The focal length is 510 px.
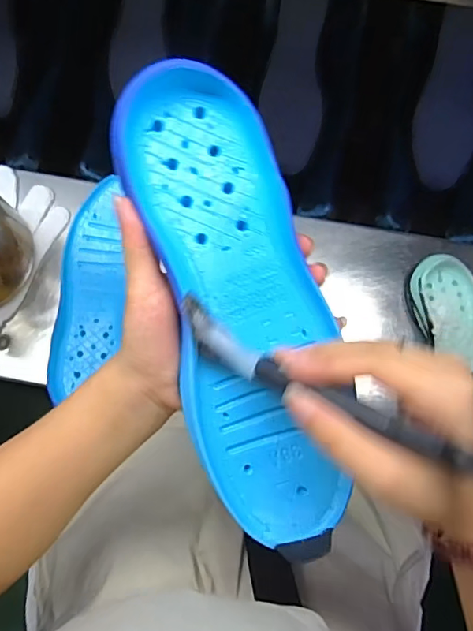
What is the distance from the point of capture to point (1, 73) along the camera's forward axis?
62.7cm

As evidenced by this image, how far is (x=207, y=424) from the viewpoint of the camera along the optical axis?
0.28 metres

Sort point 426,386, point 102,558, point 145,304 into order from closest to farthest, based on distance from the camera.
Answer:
point 426,386 → point 145,304 → point 102,558

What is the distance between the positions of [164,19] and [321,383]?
564 millimetres

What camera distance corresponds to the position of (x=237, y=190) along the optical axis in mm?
284

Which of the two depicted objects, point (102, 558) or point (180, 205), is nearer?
point (180, 205)

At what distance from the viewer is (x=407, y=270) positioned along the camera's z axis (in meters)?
0.56

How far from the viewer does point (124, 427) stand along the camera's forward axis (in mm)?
306

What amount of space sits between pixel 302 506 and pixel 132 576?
0.17 metres

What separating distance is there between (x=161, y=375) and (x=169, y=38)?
508 mm

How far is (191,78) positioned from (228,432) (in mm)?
194

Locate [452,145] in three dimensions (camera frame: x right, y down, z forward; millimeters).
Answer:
(265, -208, 619)

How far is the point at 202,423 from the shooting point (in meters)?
0.28

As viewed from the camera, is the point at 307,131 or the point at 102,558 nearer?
the point at 102,558

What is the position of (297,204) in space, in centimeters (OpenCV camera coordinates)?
(7.8, -14.2, 64.6)

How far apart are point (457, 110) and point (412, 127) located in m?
0.06

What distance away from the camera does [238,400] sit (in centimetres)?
29.0

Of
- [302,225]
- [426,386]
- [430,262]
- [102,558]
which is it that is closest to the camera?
[426,386]

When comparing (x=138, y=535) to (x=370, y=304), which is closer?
(x=138, y=535)

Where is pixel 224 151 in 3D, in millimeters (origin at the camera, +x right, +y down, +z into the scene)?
(-7, -92, 282)

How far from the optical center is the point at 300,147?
62.4 centimetres

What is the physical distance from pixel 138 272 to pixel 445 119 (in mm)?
512

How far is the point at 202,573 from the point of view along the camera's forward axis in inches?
14.73
